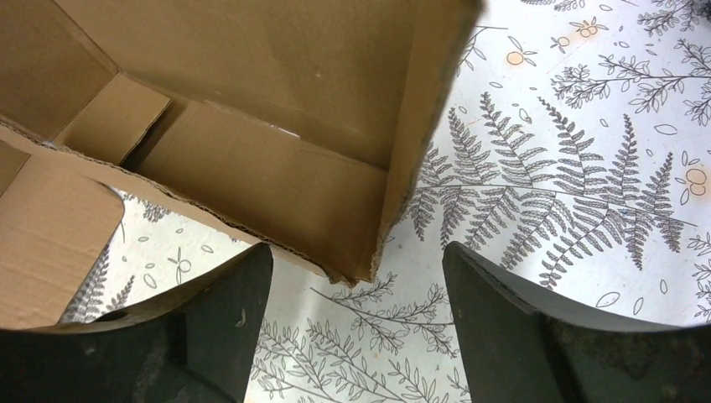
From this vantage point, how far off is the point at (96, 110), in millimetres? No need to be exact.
208 mm
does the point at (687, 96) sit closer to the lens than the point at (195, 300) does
no
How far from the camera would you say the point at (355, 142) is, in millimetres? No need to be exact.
177 mm
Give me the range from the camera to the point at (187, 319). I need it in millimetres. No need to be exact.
77 mm
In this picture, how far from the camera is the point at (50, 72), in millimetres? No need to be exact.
187 mm
